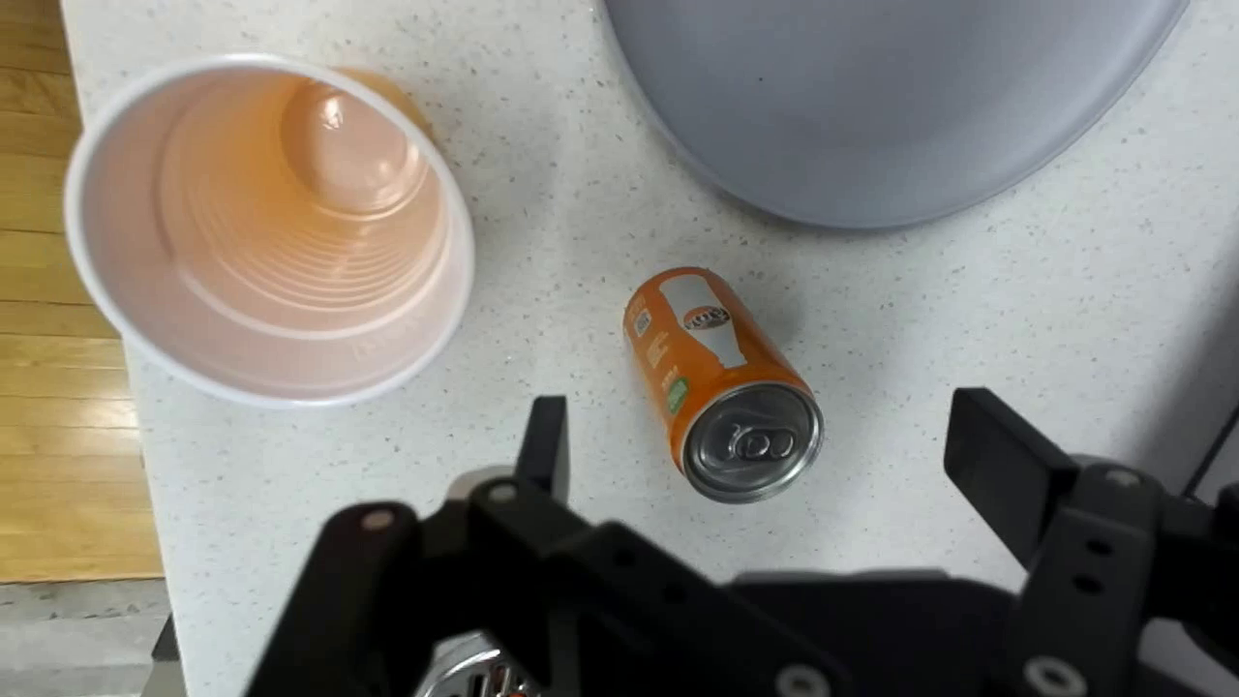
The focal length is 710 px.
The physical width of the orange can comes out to 0.050 m.
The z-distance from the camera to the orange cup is 0.241 m.
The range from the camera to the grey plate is 0.311 m.
